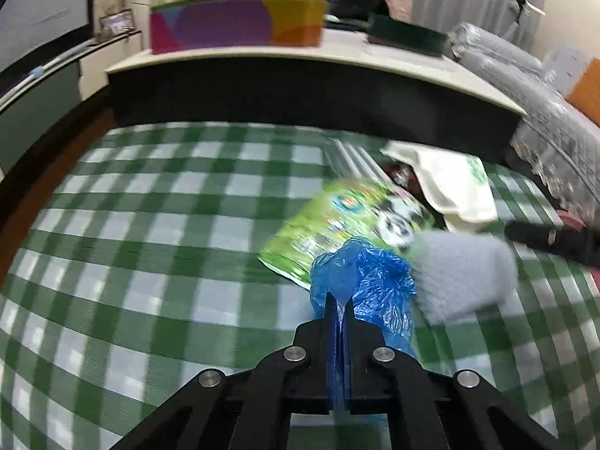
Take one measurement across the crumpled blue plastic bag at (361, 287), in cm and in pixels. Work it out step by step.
True span ≈ 5.9 cm
Edges: (312, 267), (410, 307)
Apparent span = √((410 - 312)² + (307 - 267)²) = 106 px
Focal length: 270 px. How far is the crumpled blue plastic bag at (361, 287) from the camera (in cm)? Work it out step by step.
Depth = focal length × true span / apparent span = 270 × 5.9 / 106 = 15.0 cm
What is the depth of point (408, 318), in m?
0.140
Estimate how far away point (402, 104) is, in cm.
29.3
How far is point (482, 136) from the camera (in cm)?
32.0
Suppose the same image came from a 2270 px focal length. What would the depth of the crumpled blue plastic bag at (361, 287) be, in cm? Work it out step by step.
Depth = focal length × true span / apparent span = 2270 × 5.9 / 106 = 126.3 cm
